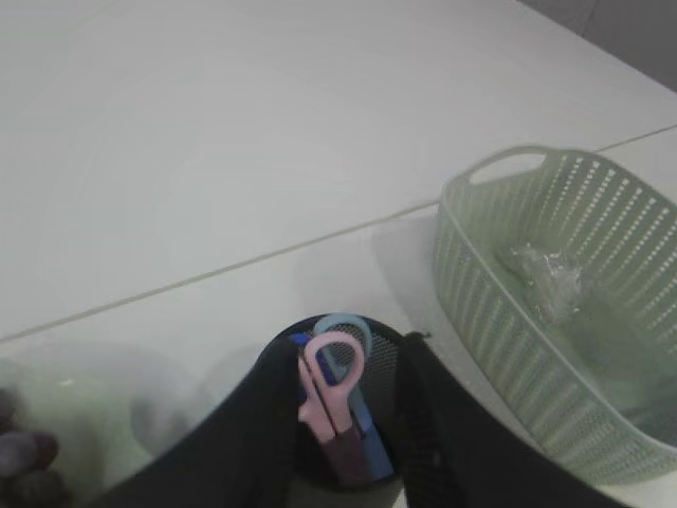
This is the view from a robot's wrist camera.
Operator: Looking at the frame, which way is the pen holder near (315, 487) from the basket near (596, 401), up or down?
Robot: Down.
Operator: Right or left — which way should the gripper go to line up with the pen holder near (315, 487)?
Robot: Left.
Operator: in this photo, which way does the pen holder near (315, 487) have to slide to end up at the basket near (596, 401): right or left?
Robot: Right.
